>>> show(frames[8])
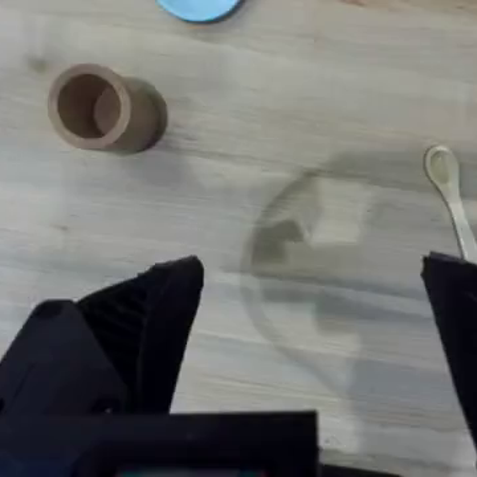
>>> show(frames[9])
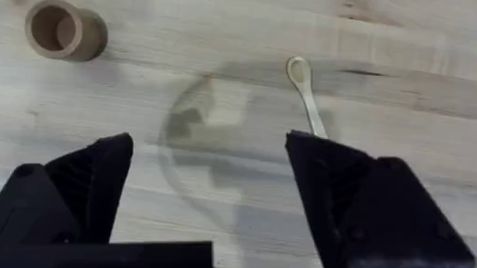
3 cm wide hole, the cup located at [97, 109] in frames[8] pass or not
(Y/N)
N
